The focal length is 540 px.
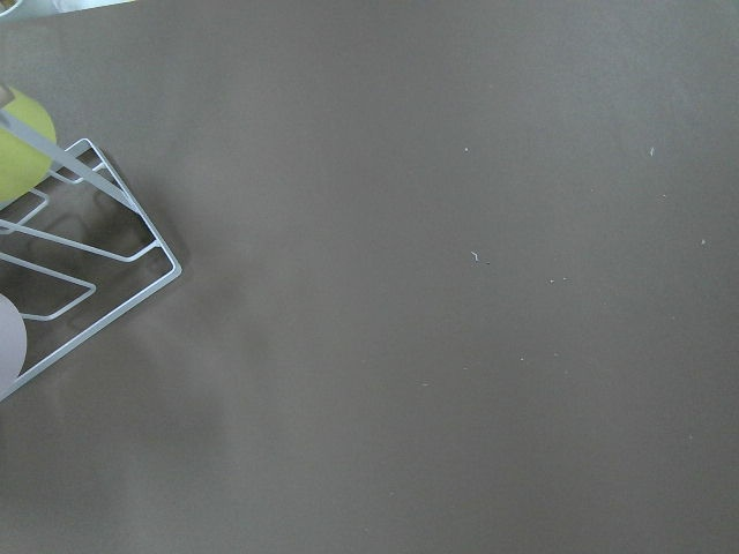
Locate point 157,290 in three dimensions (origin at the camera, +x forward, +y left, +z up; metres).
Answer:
(0.410, 0.162, -0.008)

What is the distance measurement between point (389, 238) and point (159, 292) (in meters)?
0.181

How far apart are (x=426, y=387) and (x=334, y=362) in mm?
71

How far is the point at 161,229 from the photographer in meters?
0.420

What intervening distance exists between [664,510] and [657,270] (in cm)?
17.5

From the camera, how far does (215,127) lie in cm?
43.4

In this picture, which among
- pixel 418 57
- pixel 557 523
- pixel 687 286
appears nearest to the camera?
pixel 557 523

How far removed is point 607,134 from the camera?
43.1 cm

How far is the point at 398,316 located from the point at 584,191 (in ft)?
0.582

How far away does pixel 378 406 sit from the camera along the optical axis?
1.296 ft

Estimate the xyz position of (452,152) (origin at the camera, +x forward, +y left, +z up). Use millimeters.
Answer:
(429, -65, 102)

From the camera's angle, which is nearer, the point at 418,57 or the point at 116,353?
the point at 116,353

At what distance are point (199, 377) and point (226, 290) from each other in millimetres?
68

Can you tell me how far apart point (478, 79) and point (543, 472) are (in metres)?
0.310

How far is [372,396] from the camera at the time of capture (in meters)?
0.397

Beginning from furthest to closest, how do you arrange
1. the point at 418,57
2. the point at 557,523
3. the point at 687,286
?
the point at 418,57 > the point at 687,286 > the point at 557,523

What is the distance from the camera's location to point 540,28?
0.447m

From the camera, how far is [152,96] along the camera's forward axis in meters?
0.439

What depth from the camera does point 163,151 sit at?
0.431 m

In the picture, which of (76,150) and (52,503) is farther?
(76,150)

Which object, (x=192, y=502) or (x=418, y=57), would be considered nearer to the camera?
(x=192, y=502)

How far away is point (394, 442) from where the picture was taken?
1.282 feet

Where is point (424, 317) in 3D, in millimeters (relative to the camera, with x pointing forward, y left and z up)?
(406, -41, -29)
